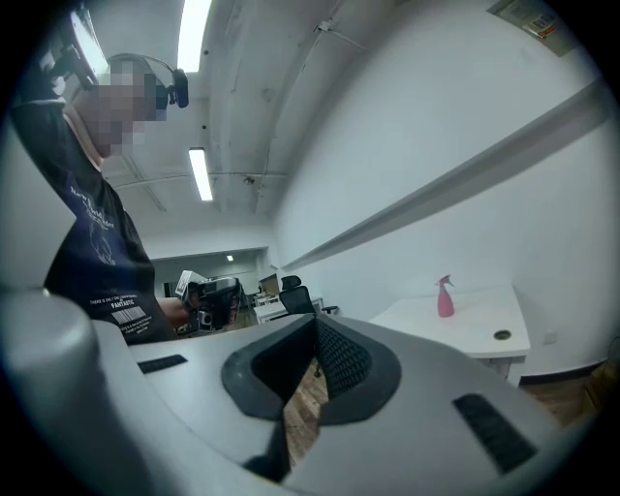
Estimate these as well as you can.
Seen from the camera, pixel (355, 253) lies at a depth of 1.50 m.
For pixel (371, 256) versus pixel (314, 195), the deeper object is pixel (314, 195).
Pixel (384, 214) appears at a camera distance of 1.13 m.
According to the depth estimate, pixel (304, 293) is 2.00 m from the camera.
